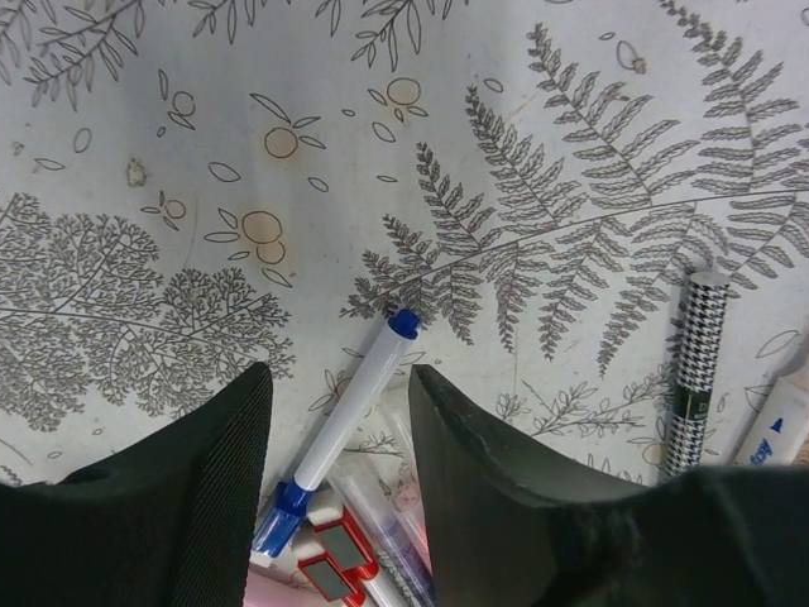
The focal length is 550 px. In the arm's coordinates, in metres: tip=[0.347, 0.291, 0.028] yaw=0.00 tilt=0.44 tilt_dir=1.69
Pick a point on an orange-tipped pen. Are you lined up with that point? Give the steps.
Orange-tipped pen: pixel (795, 405)
Going straight down, the gripper lands at: (345, 340)
Offset right in the image ≈ 0.134 m
Offset up in the image ≈ -0.015 m
Image right, in the arm's axes = (cos(yaw), sin(yaw)) = (cos(0.00), sin(0.00)) = (1.000, 0.000)
Image up, in the arm's axes = (-sin(yaw), cos(yaw)) = (0.000, 1.000)
Move = offset right × image right + offset up × image up = 0.134 × (1.000, 0.000) + (-0.015) × (0.000, 1.000) = (0.134, -0.015) m
Target = tip + move = (0.347, 0.291) + (0.134, -0.015) = (0.481, 0.276) m
Length of the move = √(0.134² + (-0.015)²) = 0.135 m
Lined up (within 0.02 m)? 0.135 ≥ 0.02, so no
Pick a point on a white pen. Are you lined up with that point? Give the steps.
White pen: pixel (346, 411)
Going straight down, the gripper lands at: (345, 340)
Offset right in the image ≈ 0.000 m
Offset up in the image ≈ -0.022 m
Image right, in the arm's axes = (cos(yaw), sin(yaw)) = (cos(0.00), sin(0.00)) = (1.000, 0.000)
Image up, in the arm's axes = (-sin(yaw), cos(yaw)) = (0.000, 1.000)
Move = offset right × image right + offset up × image up = 0.000 × (1.000, 0.000) + (-0.022) × (0.000, 1.000) = (0.000, -0.022) m
Target = tip + move = (0.347, 0.291) + (0.000, -0.022) = (0.347, 0.269) m
Length of the move = √(0.000² + (-0.022)²) = 0.022 m
Lined up (within 0.02 m)? 0.022 ≥ 0.02, so no
